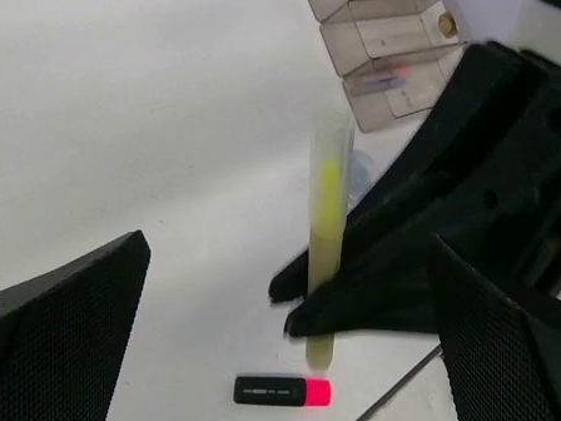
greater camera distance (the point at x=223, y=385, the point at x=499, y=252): The point at x=223, y=385
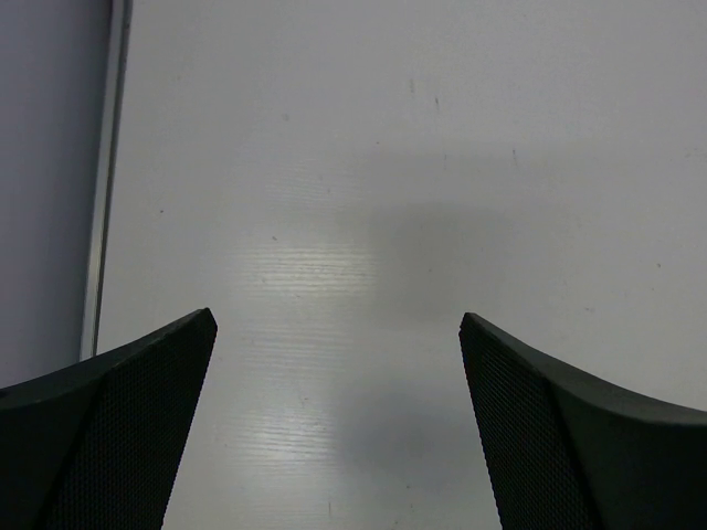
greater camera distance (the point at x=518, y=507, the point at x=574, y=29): The point at x=574, y=29
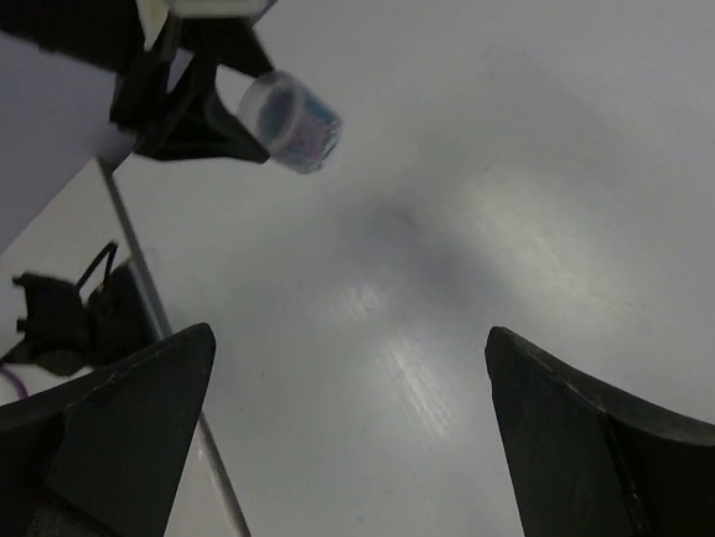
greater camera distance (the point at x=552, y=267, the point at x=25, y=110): The point at x=25, y=110
